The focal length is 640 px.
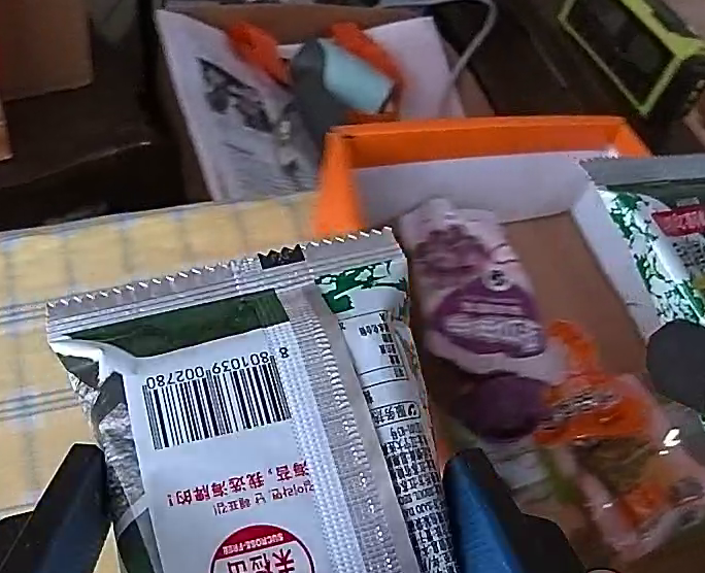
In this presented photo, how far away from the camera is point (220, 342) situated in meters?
0.114

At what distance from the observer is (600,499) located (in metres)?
0.261

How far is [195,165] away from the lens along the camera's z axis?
0.551 meters

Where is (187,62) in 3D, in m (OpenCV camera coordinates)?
(-0.154, -0.216, 0.568)

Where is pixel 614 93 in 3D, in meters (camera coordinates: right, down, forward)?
(0.240, -0.173, 0.523)

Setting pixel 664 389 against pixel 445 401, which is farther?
pixel 445 401

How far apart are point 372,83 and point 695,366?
568 mm

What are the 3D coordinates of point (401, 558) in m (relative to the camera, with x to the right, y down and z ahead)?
(0.009, 0.045, 0.100)

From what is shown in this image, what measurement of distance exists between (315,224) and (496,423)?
0.131m

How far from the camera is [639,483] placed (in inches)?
10.10

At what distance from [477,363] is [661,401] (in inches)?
4.05

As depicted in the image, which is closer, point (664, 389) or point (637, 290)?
point (664, 389)

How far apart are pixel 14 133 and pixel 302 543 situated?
0.589 metres

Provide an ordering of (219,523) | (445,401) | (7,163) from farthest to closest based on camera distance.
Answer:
(7,163) → (445,401) → (219,523)

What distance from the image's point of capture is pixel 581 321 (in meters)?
0.327

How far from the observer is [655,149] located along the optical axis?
0.491 meters

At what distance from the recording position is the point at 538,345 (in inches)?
11.00

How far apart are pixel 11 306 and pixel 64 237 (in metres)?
0.045

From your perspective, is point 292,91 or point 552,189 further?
point 292,91

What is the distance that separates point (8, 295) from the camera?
262mm

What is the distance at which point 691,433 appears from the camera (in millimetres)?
267

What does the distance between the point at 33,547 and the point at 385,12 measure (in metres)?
0.749

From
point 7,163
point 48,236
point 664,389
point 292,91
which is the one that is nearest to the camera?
point 664,389
